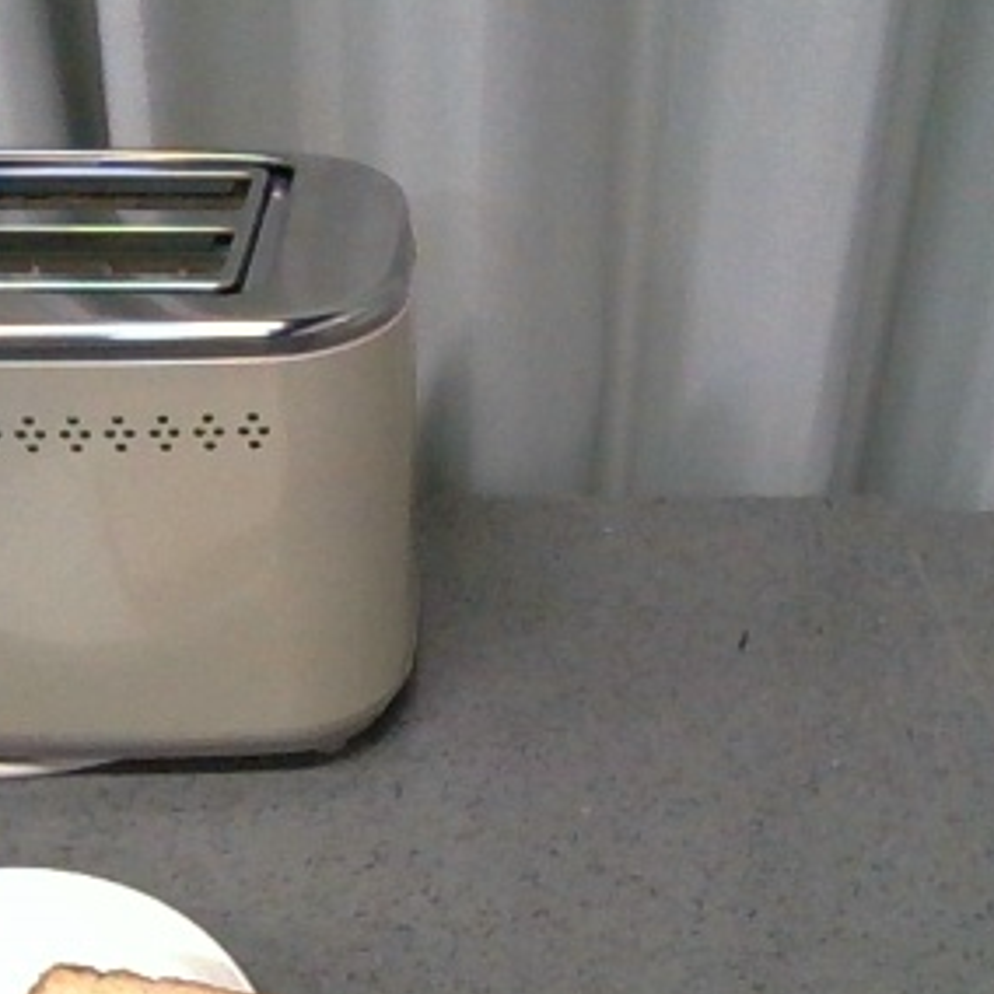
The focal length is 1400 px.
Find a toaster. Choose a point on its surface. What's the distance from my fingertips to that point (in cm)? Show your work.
Where the fingertips would meet: at (513, 765), depth: about 10.0 cm
Toaster: at (40, 435), depth: about 42.1 cm
Forward = object depth - fingertip depth = 42.1 - 10.0 = 32.1 cm
Right of the fingertips: about -11.8 cm
Down from the fingertips: about -2.7 cm
Straight-line distance = sqrt(forward^2 + right^2 + down^2) = sqrt(32.1^2 + (-11.8)^2 + (-2.7)^2) = 34.3 cm
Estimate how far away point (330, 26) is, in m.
0.59
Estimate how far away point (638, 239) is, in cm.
64.8
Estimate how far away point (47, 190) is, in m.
0.51
